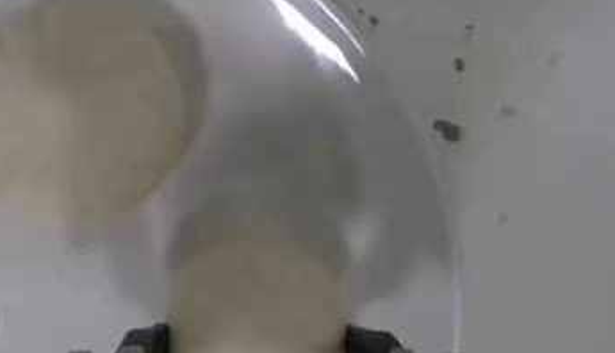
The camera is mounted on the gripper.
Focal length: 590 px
Prompt: For my depth test, please say which of the spot at 421,155 and the spot at 90,170 is the farther object.
Response: Looks like the spot at 421,155.

Prompt: For my depth test, please say which of the spot at 612,254 and the spot at 49,138 is the farther object.
Response: Looks like the spot at 612,254.

Prompt: For my depth test, please say which of the spot at 148,61 and the spot at 553,250 is the farther object.
Response: Looks like the spot at 553,250.

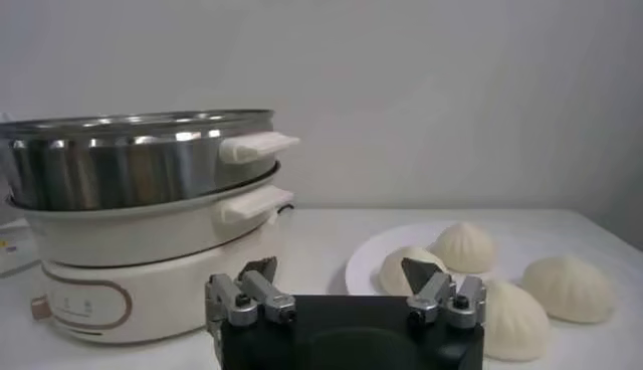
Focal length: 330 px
Prompt: For my depth test, please say which of the spot at 437,55 and the spot at 481,250 is the farther object.
Response: Looks like the spot at 437,55.

Prompt: For my depth test, please say which of the spot at 40,155 and the spot at 134,282 is the farther object.
Response: Looks like the spot at 134,282.

Prompt: For my depth test, please say which of the spot at 23,145 and the spot at 455,131 is the farther object.
Response: Looks like the spot at 455,131.

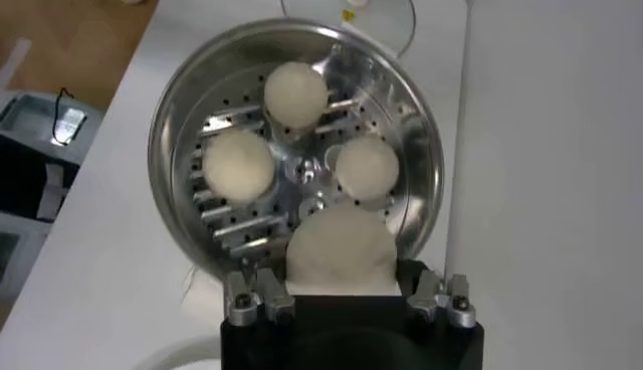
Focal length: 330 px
Prompt: For my depth test, please say which of the spot at 262,218 and the spot at 442,32 is the farther object.
Response: Looks like the spot at 442,32.

Prompt: For my depth test, please say which of the spot at 293,157 and the spot at 68,208 is the farther object.
Response: Looks like the spot at 68,208.

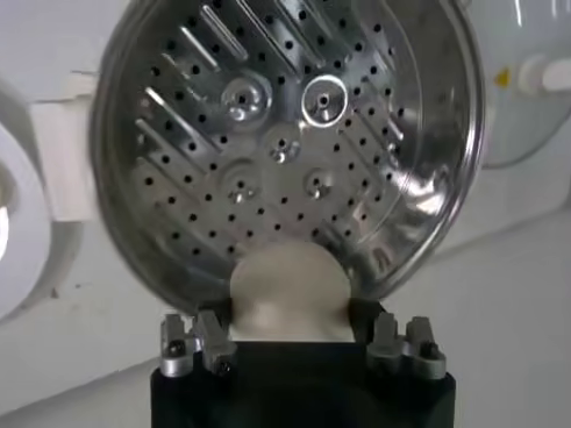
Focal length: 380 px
Prompt: For my depth test, please say which of the spot at 73,114 and the spot at 137,173 is the farther object.
Response: Looks like the spot at 137,173.

Prompt: For my depth test, please say which of the spot at 335,202 and the spot at 49,135 is the farther object.
Response: Looks like the spot at 335,202.

